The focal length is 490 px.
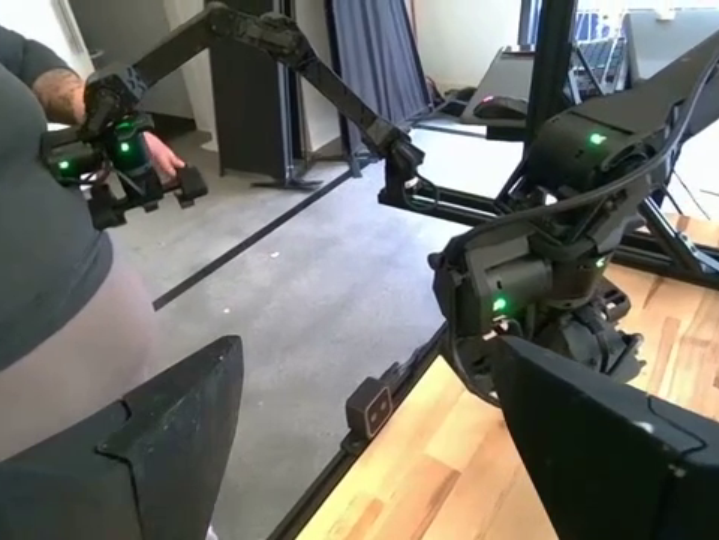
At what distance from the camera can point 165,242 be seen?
2534mm

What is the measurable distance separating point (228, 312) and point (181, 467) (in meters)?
2.024

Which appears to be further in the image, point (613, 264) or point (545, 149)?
point (613, 264)

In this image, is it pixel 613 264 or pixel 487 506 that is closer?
pixel 487 506

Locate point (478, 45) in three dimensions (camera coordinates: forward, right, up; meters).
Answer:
(3.415, 0.823, 1.559)

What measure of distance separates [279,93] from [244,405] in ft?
5.928

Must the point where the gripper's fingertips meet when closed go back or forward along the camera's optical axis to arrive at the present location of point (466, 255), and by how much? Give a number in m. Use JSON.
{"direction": "forward", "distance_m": 0.235}

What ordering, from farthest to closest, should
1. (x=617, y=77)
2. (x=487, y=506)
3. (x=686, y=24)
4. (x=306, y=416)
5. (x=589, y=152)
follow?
(x=306, y=416)
(x=686, y=24)
(x=617, y=77)
(x=487, y=506)
(x=589, y=152)

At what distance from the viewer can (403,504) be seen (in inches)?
18.13

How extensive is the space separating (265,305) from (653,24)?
5.163ft

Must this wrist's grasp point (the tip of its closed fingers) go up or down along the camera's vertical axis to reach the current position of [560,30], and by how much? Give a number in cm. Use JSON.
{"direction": "up", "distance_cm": 31.4}

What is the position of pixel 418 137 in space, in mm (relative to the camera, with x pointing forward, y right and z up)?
(3387, 404, 918)

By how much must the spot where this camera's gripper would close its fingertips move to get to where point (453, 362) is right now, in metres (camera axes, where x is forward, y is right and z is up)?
(0.299, 0.073, -0.058)

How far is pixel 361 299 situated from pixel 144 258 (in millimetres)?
1182

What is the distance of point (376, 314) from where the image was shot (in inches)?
76.55

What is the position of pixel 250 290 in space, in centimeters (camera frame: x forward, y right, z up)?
(213.5, -48.5, -9.0)

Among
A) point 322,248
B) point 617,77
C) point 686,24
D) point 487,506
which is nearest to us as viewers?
point 487,506

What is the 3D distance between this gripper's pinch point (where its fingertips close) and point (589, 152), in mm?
270

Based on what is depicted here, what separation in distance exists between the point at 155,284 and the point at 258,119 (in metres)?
1.208

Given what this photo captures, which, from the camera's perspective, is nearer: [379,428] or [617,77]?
[379,428]

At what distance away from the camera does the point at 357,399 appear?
1.644ft

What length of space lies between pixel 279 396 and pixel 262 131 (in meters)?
1.803

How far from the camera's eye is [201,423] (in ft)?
0.256

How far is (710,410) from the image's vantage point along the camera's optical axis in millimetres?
523

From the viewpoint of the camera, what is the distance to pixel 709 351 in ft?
1.925

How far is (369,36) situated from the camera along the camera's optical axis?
2913 mm

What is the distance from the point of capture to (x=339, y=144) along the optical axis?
132.56 inches
